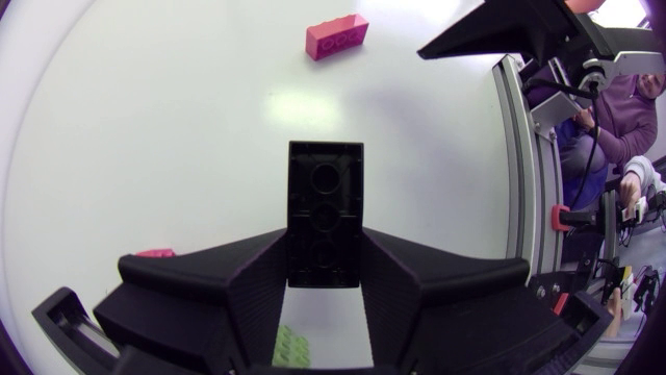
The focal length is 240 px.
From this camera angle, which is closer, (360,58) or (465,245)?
(465,245)

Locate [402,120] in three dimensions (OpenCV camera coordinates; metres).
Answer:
(0.076, -0.046, 0.210)

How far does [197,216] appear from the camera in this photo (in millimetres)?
171

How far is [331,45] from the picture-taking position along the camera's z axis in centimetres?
20.7

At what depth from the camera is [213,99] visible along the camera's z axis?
0.650 ft

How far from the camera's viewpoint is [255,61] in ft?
0.698

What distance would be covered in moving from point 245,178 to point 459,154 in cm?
20.2

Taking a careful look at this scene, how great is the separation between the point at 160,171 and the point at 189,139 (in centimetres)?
4.0

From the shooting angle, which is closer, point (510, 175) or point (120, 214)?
point (120, 214)

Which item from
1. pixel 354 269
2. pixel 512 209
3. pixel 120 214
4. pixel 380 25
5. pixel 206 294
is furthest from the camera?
pixel 380 25

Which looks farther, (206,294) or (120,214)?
(120,214)

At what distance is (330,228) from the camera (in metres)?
0.103

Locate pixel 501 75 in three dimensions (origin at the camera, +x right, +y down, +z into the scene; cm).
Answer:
(24.0, -12.6, 23.0)

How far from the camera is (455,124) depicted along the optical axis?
21.7 centimetres

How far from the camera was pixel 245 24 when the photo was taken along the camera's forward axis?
22.7 cm

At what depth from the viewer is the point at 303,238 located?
0.102 meters

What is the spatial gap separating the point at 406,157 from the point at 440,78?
0.379 ft

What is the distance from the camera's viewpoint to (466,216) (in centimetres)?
19.2

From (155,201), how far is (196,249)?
0.058m

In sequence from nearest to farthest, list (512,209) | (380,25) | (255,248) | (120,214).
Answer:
(255,248) < (120,214) < (512,209) < (380,25)

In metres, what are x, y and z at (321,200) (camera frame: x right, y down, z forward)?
(0.000, 0.014, 0.103)

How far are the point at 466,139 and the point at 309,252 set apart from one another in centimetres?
20.6

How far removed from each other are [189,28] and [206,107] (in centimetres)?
13.3
